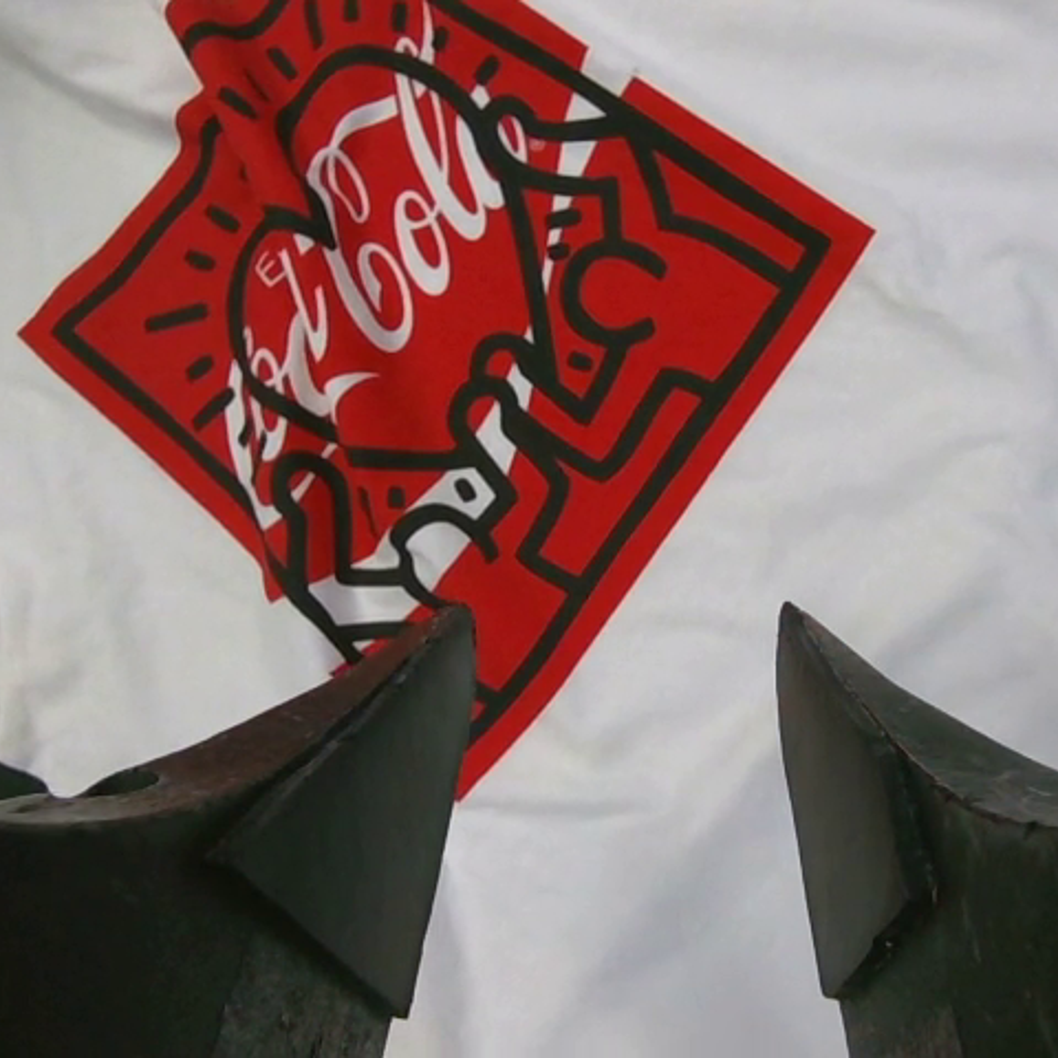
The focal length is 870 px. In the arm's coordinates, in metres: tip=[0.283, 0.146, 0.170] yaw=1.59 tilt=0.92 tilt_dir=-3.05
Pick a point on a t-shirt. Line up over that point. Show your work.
T-shirt: at (613, 325)
Where the gripper would land: (681, 595)
Gap right in the picture ≈ -0.025 m
Gap up in the picture ≈ 0.098 m
Picture right, in the arm's axes = (cos(yaw), sin(yaw)) = (cos(1.59), sin(1.59)) = (-0.019, 1.000)
Picture up, in the arm's axes = (-sin(yaw), cos(yaw)) = (-1.000, -0.019)
Move = gap right × picture right + gap up × picture up = -0.025 × (-0.019, 1.000) + 0.098 × (-1.000, -0.019) = (-0.098, -0.027) m
New position = tip + move = (0.283, 0.146) + (-0.098, -0.027) = (0.185, 0.119) m
Distance to move = √((-0.098)² + (-0.027)²) = 0.102 m
Lined up to begin with (within 0.02 m)? 0.102 ≥ 0.02, so no
